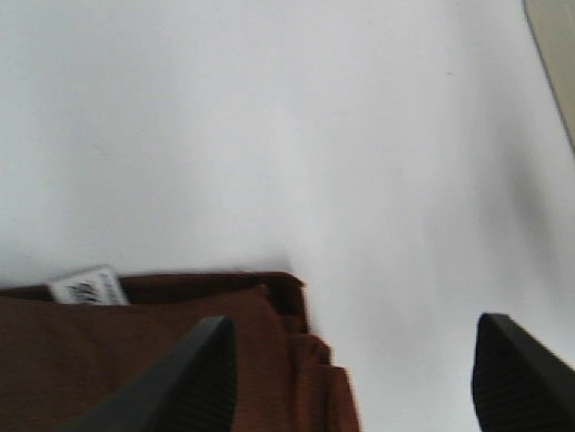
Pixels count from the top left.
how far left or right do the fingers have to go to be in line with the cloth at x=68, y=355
Roughly 10.5 cm to the left.
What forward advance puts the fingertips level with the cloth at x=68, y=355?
7.4 cm forward.
